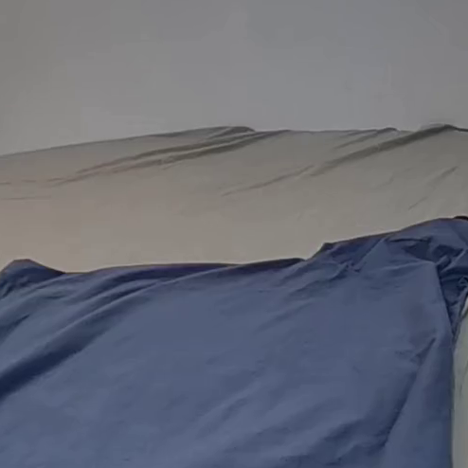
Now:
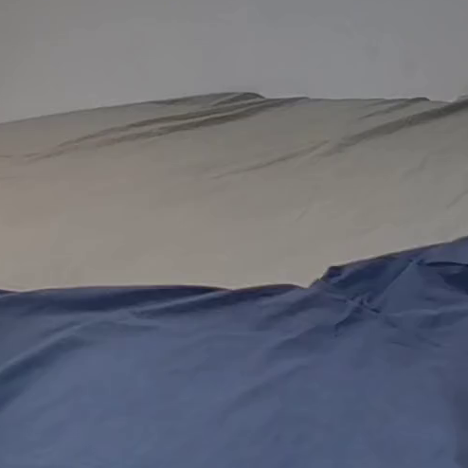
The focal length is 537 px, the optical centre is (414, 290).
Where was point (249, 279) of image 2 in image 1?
[264, 259]
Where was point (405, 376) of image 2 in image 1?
[377, 306]
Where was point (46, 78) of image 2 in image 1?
[57, 112]
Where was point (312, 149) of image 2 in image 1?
[300, 171]
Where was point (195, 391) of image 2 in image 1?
[236, 321]
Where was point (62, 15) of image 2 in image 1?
[71, 56]
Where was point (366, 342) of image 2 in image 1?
[350, 290]
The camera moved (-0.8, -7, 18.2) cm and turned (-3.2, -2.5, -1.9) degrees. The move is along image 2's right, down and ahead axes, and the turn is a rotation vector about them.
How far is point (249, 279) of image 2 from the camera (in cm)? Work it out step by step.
Same point in image 1: (264, 259)
Lens distortion: too large to triangulate
Depth by eye ≈ 45.7 cm
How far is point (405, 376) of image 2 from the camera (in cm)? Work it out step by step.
Same point in image 1: (377, 306)
Lens distortion: small
Corrected for the turn = (377, 306) rotated by (3.2, 2.5, 1.9) degrees = (400, 275)
Shift in y = 275 - 376 = -101 px
Pixels from centre = 275 - 290 = -15 px
Depth = (focal length * move down - pixels from centre * move ahead) / shift = (537 * (-7) - (-15) * 18.2) / (-101) = (-3759 - (-273)) / (-101) = -3486 / (-101) = 34.5 cm
